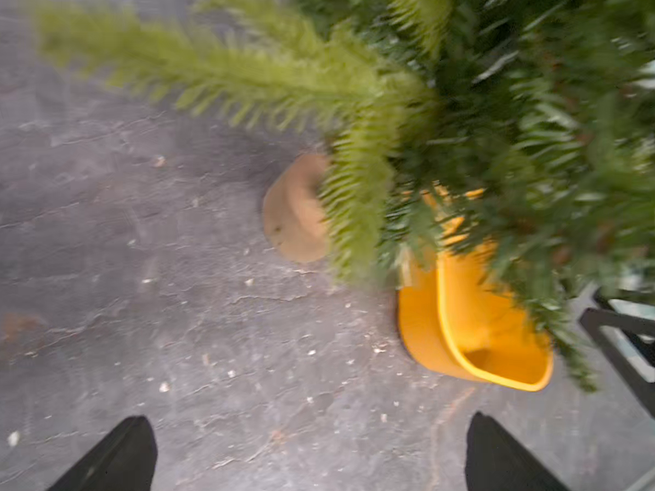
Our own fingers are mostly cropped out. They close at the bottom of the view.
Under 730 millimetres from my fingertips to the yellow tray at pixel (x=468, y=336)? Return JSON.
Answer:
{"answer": true}
